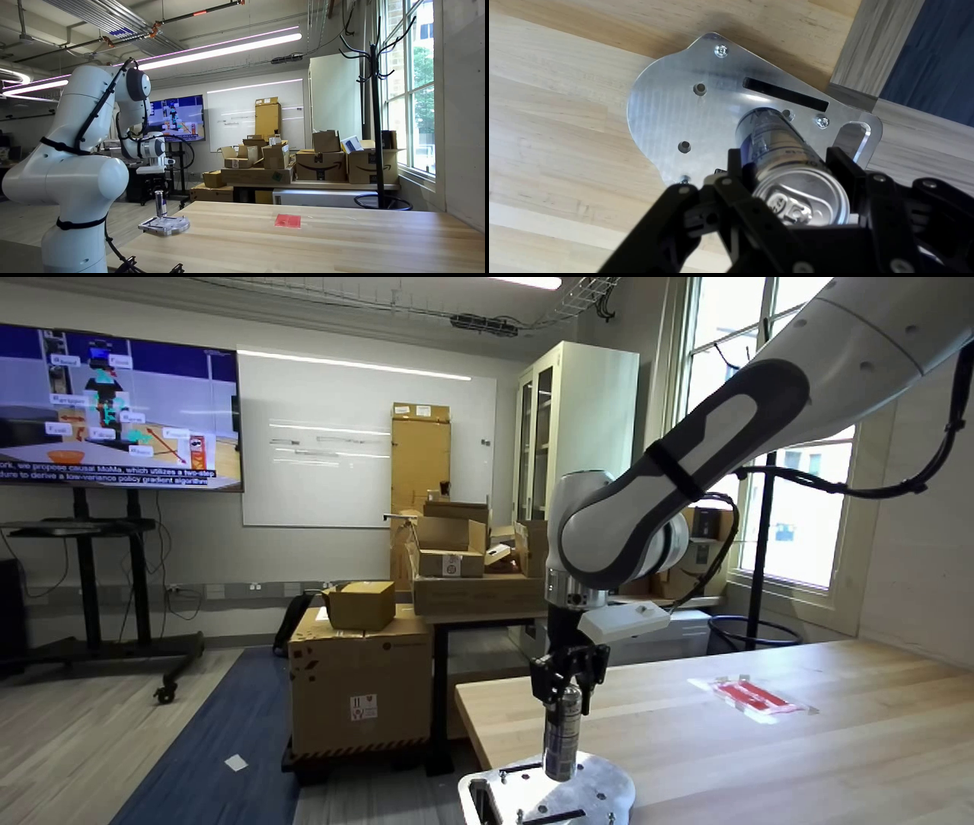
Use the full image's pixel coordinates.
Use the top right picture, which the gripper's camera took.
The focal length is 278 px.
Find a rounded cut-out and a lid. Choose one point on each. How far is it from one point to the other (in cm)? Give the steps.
Rounded cut-out: at (847, 139), depth ≈ 32.4 cm
Lid: at (821, 192), depth ≈ 13.1 cm
Gap in the image plane ≈ 9.5 cm
Depth gap = 32.4 − 13.1 = 19.3 cm
Straight-line distance = √(gap in the image plane² + depth gap²) = √(9.5² + 19.3²) = 21.5 cm
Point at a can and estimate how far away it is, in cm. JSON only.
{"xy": [775, 142], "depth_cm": 15.9}
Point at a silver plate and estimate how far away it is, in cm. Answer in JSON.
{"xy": [666, 109], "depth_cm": 30.3}
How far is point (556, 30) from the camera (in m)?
0.29
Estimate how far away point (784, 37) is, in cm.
29.2
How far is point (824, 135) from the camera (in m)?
0.32
